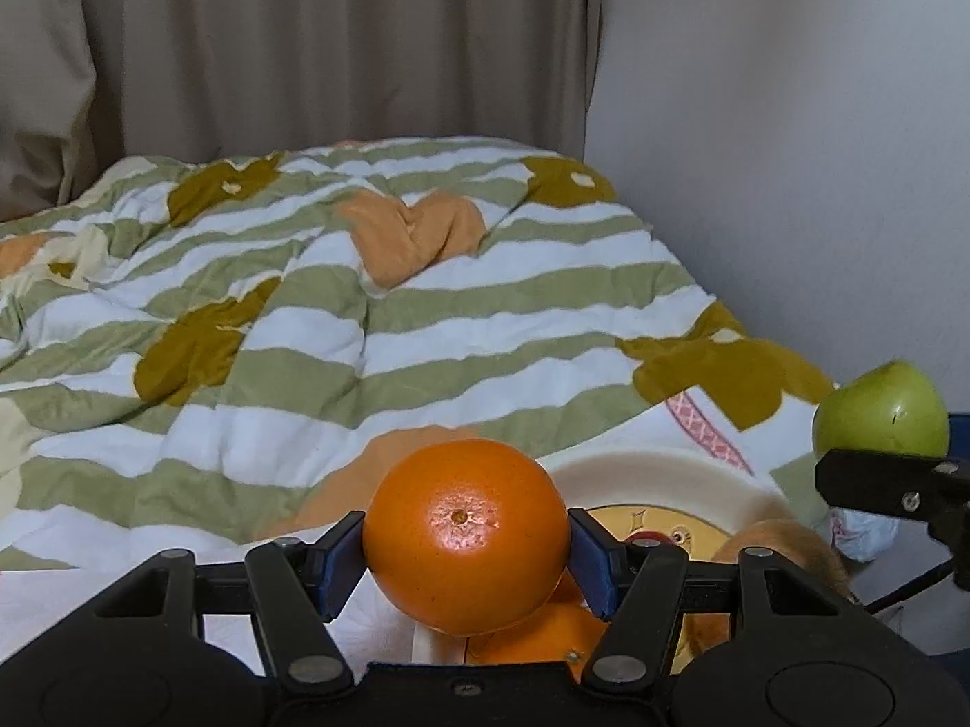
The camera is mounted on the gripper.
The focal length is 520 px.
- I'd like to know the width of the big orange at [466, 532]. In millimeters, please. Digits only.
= 54
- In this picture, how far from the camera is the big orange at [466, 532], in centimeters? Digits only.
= 12.2
